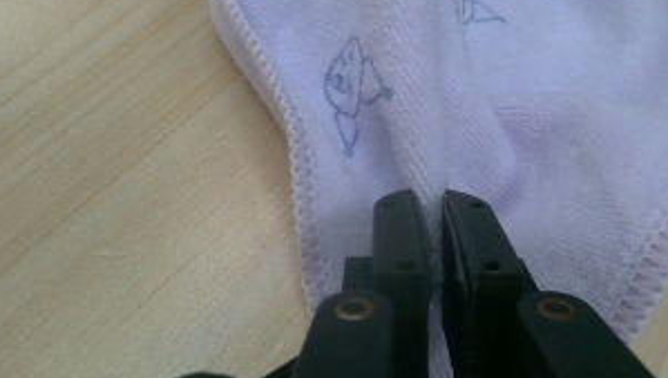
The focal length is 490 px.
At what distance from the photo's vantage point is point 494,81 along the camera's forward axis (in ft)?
0.45

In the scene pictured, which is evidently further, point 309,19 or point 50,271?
point 309,19

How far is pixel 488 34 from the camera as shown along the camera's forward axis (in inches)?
5.81

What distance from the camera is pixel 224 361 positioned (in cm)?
10.0

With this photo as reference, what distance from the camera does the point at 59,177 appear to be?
0.11 metres

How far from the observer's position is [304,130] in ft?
0.33

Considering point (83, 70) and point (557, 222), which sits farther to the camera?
point (83, 70)

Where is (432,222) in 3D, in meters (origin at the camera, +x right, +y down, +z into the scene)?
(0.020, 0.007, 0.097)

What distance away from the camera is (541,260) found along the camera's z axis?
10.0 cm

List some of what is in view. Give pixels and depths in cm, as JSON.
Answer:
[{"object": "towel", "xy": [532, 68], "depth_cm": 14.3}]

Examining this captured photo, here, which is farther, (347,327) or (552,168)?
(552,168)

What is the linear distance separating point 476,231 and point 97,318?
0.251 ft

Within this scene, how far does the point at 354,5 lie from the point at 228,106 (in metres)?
0.04

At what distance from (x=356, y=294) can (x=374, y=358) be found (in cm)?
1.4

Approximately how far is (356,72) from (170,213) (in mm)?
54

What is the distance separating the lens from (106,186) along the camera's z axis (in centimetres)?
11.4

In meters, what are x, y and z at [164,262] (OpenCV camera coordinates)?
(-0.036, 0.016, 0.108)

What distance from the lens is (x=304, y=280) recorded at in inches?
4.13
